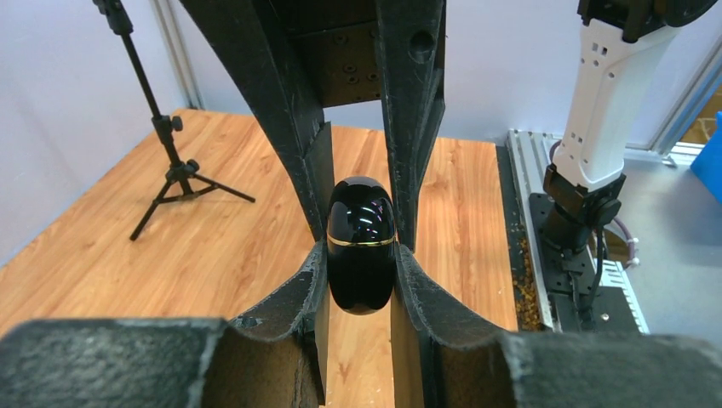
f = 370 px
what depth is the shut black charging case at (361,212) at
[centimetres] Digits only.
11.4
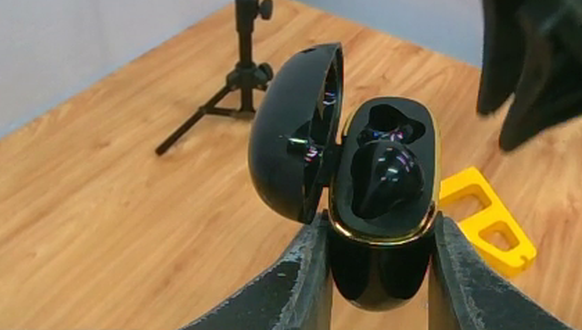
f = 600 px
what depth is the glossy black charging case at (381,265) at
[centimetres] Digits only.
11.7
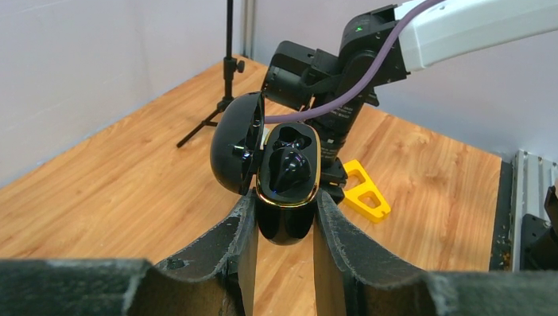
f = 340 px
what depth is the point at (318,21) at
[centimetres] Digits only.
82.8
